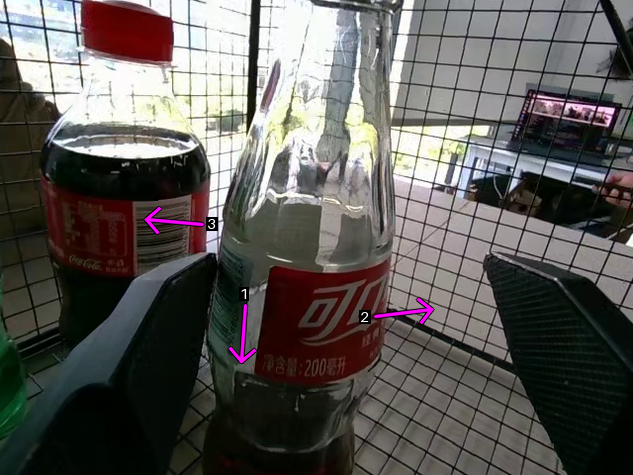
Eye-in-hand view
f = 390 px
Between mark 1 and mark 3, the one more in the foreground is mark 1.
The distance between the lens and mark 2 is 27.8cm.
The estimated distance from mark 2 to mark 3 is 20.7cm.
